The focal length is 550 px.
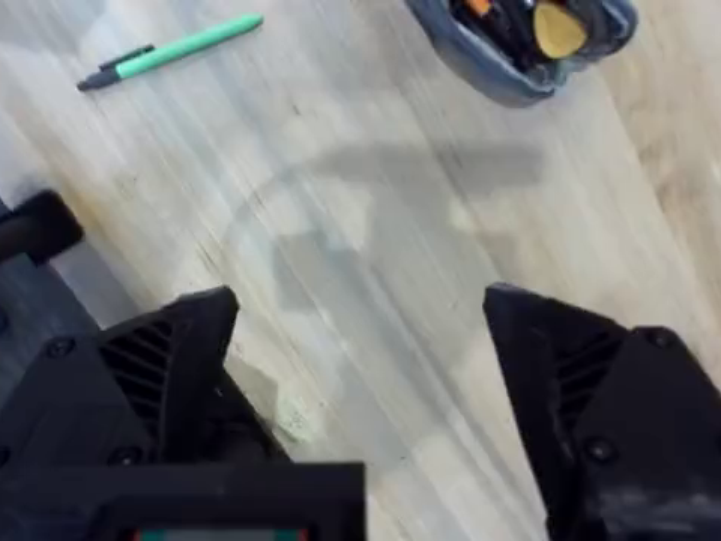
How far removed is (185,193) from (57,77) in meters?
0.12

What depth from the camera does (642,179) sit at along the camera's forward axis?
43.3 cm

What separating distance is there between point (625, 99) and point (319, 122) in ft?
0.76

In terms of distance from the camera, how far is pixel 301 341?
18.45 inches

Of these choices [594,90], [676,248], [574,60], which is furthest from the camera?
[676,248]

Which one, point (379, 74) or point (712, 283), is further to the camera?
point (712, 283)

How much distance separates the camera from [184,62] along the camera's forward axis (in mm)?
406

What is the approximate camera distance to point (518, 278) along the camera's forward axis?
0.46 meters

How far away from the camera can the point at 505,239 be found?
0.45 m

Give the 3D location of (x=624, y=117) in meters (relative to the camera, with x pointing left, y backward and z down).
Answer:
(-0.201, -0.419, -0.117)

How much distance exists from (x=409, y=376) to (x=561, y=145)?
0.743ft

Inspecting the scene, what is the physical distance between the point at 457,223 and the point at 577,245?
0.329 feet

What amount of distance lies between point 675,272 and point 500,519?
0.27m

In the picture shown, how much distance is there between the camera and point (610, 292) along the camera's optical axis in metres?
0.46

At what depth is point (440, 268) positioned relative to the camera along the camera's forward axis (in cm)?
45.2

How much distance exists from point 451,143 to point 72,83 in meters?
0.29

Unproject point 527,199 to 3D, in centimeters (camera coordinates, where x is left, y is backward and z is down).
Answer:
(-13.3, -43.6, -5.7)

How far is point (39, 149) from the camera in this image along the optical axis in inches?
16.64

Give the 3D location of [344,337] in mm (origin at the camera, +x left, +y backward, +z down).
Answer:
(13, -468, 57)

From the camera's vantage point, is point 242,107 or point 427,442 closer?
point 242,107

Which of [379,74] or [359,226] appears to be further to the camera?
[359,226]

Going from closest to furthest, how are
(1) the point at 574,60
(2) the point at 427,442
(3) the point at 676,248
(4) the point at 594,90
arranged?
(1) the point at 574,60 < (4) the point at 594,90 < (3) the point at 676,248 < (2) the point at 427,442

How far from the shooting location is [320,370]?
47.6 centimetres
